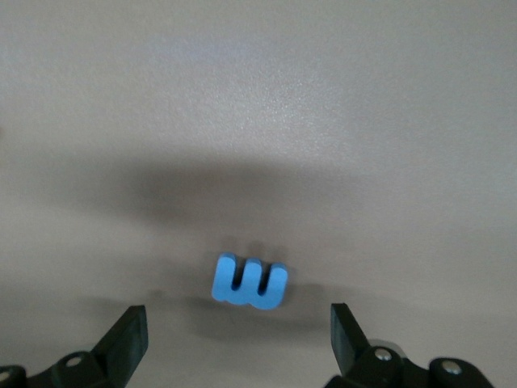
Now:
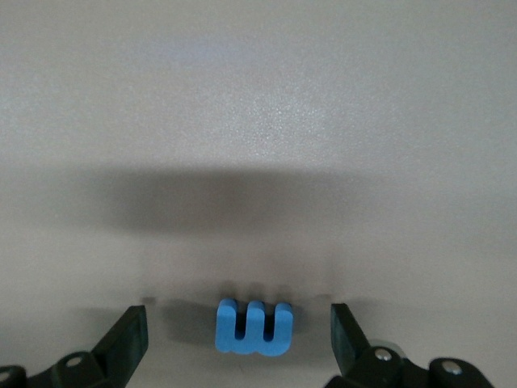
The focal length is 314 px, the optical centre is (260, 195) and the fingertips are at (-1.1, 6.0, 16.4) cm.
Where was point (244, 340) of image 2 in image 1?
[239, 292]
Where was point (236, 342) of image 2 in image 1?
[231, 292]
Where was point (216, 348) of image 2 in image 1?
[212, 297]
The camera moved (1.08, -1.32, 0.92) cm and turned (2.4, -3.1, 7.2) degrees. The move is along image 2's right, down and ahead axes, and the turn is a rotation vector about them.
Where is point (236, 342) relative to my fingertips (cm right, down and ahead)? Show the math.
Match in image 1: (231, 292)
Lens distortion: small
Without the rotation = (231, 292) rotated by (-2.4, 3.1, -7.2) degrees = (261, 308)
Parallax in y = 308 - 342 = -34 px
Pixels from centre = 308 - 195 = 113 px
Depth = (focal length × move down - pixels from centre × move ahead) / parallax = (314 × (-1.32) - 113 × 0.92) / (-34) = (-414.48 - 103.96) / (-34) = -518.44 / (-34) = 15.2 cm
Right of the camera = (x - centre x) × depth / focal length = (236 - 260) × 15.2 / 314 = -1.2 cm
Down from the camera = (y - centre y) × depth / focal length = (342 - 195) × 15.2 / 314 = 7.1 cm
Offset = (right, down, depth) - fingertips = (-1.2, 7.1, 15.2) - (-1.1, 6.0, 16.4) = (-0.1, 1.1, -1.2) cm
Is that point where the fingertips would close? maybe
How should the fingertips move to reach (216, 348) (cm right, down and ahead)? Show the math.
Match in image 1: (212, 297)
Lens distortion: small
Without the rotation = (212, 297) rotated by (-2.4, 3.1, -7.2) degrees = (243, 315)
Parallax in y = 315 - 348 = -33 px
Pixels from centre = 315 - 195 = 120 px
Depth = (focal length × move down - pixels from centre × move ahead) / parallax = (314 × (-1.32) - 120 × 0.92) / (-33) = (-414.48 - 110.4) / (-33) = -524.88 / (-33) = 15.9 cm
Right of the camera = (x - centre x) × depth / focal length = (216 - 260) × 15.9 / 314 = -2.2 cm
Down from the camera = (y - centre y) × depth / focal length = (348 - 195) × 15.9 / 314 = 7.7 cm
Offset = (right, down, depth) - fingertips = (-2.2, 7.7, 15.9) - (-1.1, 6.0, 16.4) = (-1.1, 1.7, -0.5) cm
Is that point where the fingertips would close? maybe
